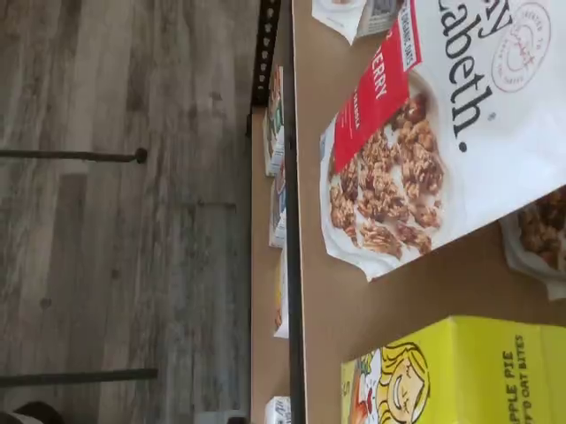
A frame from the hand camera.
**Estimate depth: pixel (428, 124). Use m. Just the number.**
0.251

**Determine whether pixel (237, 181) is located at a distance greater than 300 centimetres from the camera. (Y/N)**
N

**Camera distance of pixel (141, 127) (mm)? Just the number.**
1205

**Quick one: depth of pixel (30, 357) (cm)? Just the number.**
98.9

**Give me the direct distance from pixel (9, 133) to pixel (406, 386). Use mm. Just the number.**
1172

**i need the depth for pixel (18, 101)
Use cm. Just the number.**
119.7

